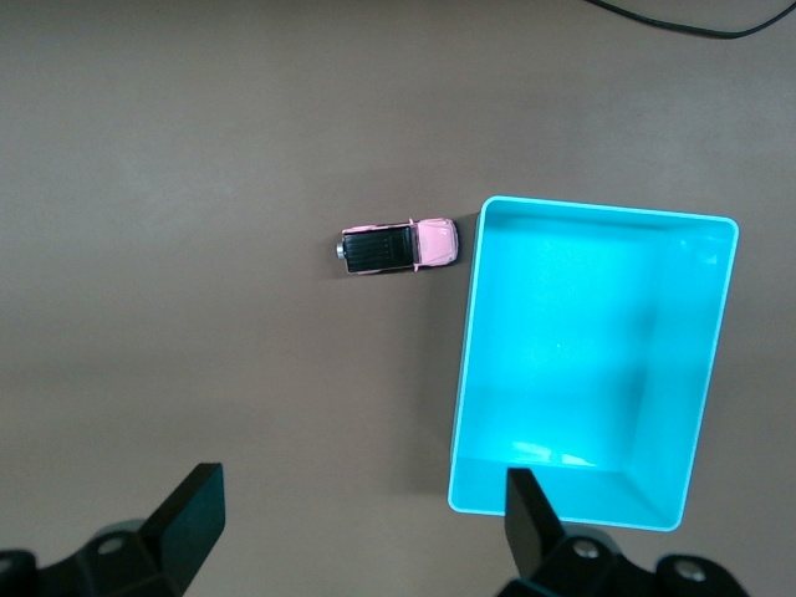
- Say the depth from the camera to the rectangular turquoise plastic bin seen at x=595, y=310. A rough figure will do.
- 55 cm
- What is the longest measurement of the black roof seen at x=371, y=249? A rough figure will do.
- 7 cm
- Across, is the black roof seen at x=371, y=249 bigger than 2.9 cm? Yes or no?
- yes
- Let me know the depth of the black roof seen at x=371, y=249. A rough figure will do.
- 52 cm
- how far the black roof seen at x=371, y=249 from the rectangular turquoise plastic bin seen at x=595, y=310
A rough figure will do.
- 27 cm
